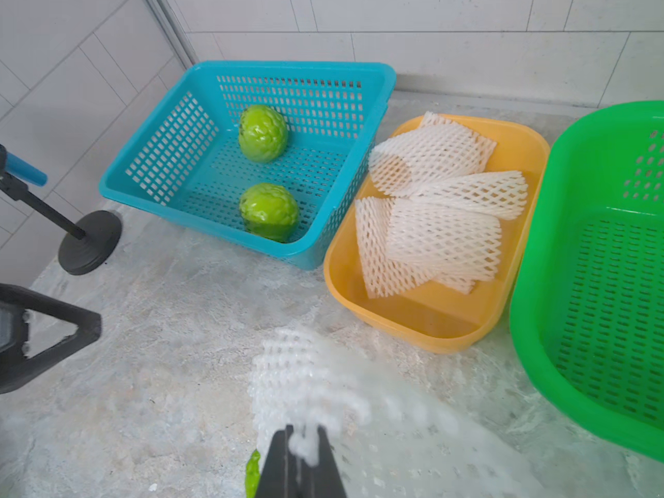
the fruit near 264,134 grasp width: 7.2 centimetres.
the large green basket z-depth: 29.9 centimetres.
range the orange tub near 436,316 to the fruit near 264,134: 32.3 centimetres.
